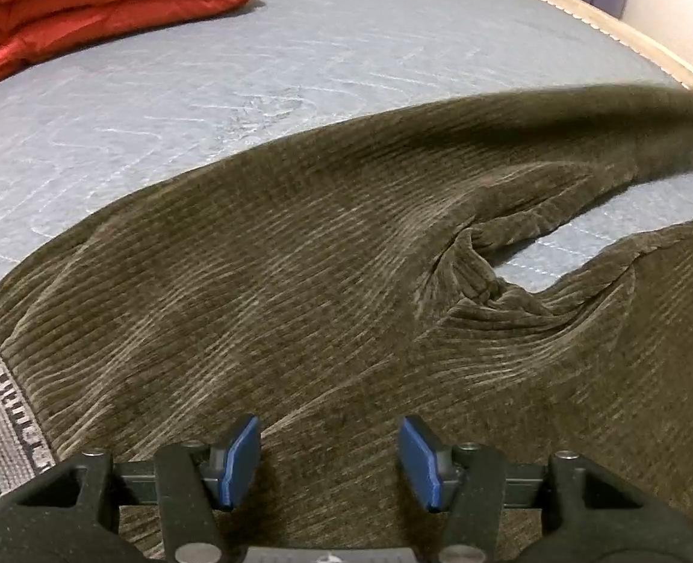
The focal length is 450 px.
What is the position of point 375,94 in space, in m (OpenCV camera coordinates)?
(0.031, -0.204, 0.457)

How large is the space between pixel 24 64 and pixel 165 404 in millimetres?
743

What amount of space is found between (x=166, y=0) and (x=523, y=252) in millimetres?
686

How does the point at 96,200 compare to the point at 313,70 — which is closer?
the point at 96,200

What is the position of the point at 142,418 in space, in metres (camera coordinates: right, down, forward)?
(-0.099, 0.065, 0.195)

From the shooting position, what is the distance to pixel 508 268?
0.963 feet

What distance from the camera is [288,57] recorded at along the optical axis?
521 mm

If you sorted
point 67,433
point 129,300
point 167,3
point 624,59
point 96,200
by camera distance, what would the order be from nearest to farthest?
1. point 67,433
2. point 129,300
3. point 96,200
4. point 167,3
5. point 624,59

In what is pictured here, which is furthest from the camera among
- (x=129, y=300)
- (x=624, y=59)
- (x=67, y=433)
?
(x=624, y=59)

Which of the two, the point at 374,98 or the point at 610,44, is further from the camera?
the point at 610,44

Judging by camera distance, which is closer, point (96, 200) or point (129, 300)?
point (129, 300)

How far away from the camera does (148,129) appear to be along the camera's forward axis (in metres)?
0.40

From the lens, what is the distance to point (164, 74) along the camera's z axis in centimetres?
48.9

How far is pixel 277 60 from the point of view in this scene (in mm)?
516

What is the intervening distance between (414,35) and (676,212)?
0.45 meters

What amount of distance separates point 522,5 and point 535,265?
0.91 metres

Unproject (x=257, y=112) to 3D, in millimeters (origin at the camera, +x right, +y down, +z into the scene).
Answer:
(-87, -169, 421)

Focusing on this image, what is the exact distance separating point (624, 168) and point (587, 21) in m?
0.82

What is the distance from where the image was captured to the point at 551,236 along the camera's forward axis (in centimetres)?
32.3

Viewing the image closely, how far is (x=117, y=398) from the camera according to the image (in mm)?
196

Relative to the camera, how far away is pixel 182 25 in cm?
63.1

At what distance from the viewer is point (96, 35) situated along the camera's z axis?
0.59m

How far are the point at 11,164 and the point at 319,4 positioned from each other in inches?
23.32
